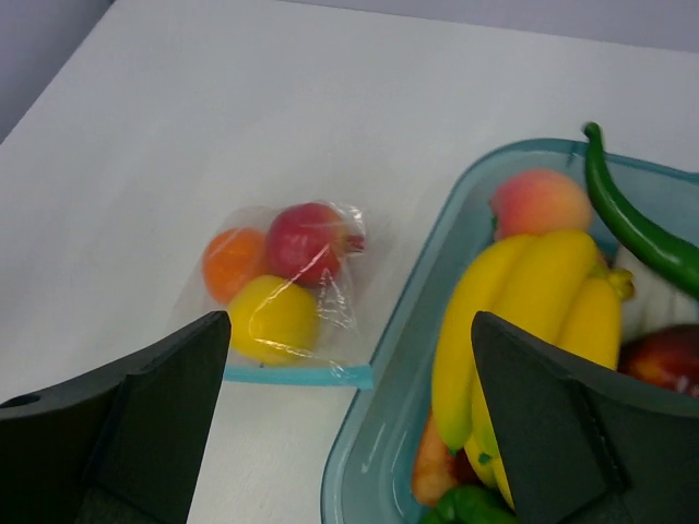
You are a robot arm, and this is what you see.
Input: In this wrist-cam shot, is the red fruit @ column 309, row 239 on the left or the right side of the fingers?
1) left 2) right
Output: 1)
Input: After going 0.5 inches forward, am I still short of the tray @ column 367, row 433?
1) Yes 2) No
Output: 1)
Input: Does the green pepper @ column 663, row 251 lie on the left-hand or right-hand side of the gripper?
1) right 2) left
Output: 1)
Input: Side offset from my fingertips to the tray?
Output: right: 0.5 inches
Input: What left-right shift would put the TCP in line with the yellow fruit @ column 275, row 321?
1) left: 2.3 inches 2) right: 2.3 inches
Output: 1)
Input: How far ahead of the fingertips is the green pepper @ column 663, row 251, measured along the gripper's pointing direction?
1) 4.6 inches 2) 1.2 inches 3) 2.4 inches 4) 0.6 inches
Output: 1)
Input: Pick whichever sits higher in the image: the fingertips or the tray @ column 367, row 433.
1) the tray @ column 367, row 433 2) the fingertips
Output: 2)
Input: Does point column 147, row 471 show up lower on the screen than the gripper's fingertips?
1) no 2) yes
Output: 2)
